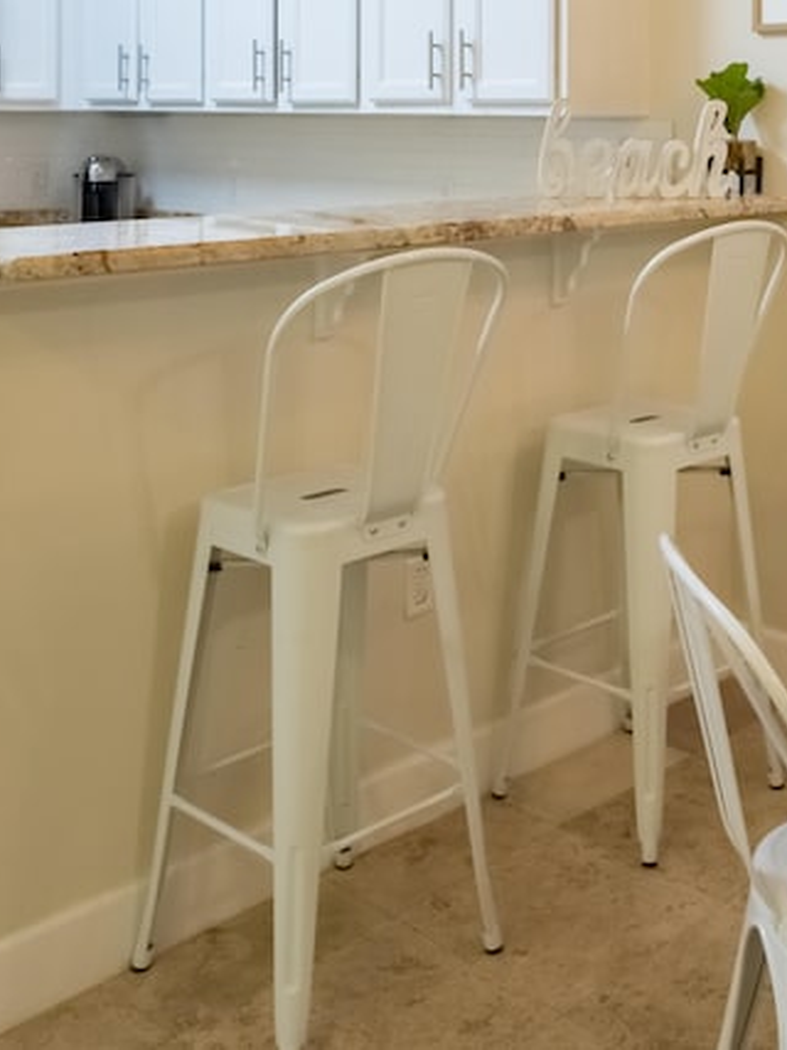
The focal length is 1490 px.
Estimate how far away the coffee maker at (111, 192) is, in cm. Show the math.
Endpoints: (107, 156), (107, 221)
Actual size: about 22.0 cm
Size in pixels = 221 - 156 = 65 px
Distance = focal length * actual size / size in pixels = 1490 * 22.0 / 65 = 504.3 cm
